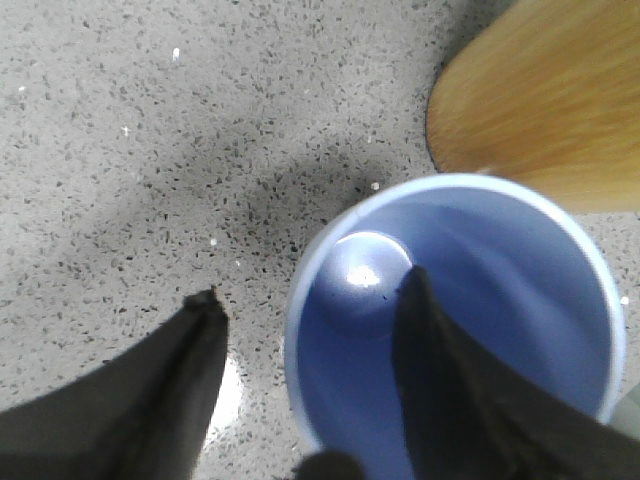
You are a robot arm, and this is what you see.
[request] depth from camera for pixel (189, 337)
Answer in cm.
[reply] 9.4 centimeters
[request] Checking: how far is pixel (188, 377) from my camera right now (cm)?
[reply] 8.9 centimeters
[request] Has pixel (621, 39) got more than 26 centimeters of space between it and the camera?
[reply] nope
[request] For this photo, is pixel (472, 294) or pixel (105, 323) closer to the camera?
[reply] pixel (472, 294)
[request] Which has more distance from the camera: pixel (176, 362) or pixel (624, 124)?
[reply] pixel (624, 124)
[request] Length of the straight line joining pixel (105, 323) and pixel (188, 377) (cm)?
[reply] 13.1 centimeters
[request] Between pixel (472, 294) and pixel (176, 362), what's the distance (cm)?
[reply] 11.3 centimeters
